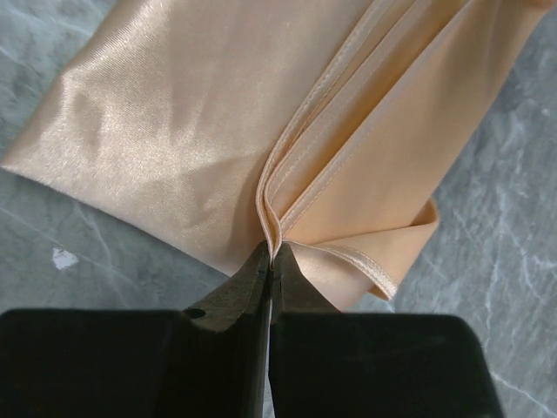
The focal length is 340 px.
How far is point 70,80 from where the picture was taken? about 116 mm
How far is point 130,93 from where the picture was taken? about 126 mm
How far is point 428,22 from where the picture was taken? about 164 mm
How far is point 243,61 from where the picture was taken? about 141 mm
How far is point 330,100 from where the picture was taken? about 159 mm
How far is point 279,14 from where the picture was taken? about 140 mm
